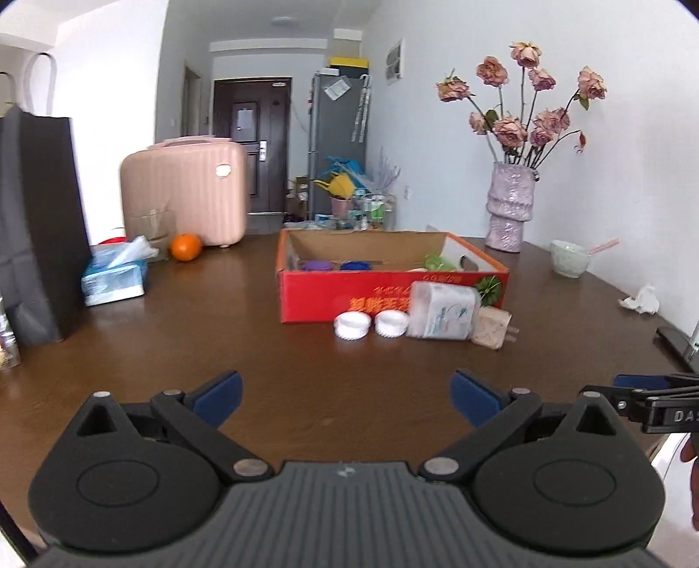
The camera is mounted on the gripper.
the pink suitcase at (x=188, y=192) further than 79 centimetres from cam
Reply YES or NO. NO
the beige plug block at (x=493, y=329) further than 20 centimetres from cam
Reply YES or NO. YES
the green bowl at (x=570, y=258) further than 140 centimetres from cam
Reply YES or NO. NO
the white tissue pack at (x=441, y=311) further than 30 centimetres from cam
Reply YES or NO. YES
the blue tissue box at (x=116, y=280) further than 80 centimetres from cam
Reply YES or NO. NO
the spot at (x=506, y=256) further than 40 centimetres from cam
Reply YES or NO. YES
